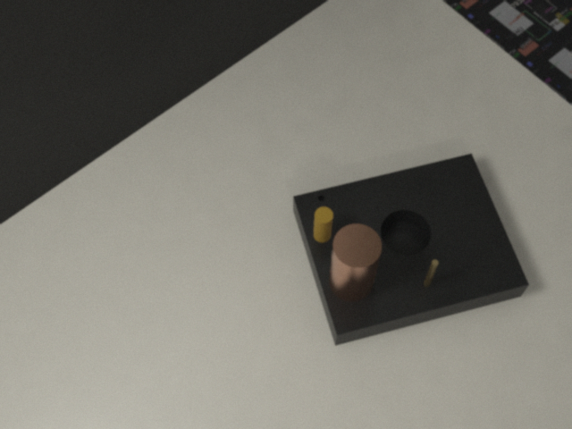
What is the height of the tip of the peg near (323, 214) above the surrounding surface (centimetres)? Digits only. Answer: 4
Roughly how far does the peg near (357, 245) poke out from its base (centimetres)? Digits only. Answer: 7
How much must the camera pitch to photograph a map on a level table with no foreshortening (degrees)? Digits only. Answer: 27
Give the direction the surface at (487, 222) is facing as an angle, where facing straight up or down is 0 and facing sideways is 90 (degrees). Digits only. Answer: 0
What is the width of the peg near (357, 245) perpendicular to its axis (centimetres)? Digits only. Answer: 4
